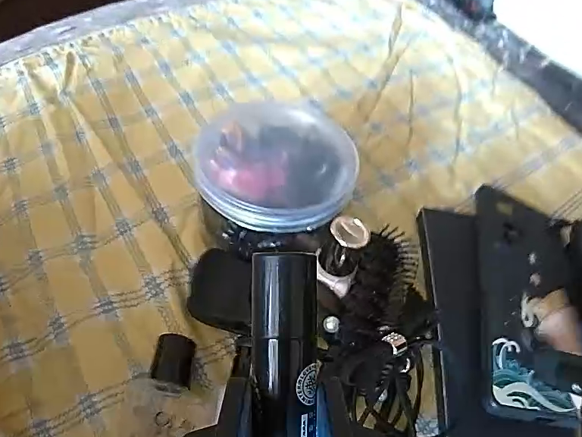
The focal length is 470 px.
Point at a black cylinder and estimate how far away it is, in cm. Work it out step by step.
Position in the image: (283, 278)
Endpoints: (254, 388), (316, 387)
Size in pixels = √((316 - 254)² + (388 - 387)²) = 62 px
Real size ≈ 1.5 cm
Distance from the camera = focal length · real size / size in pixels = 470 · 1.5 / 62 = 11.4 cm
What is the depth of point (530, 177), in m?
0.332
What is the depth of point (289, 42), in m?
0.384
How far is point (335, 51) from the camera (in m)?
0.384
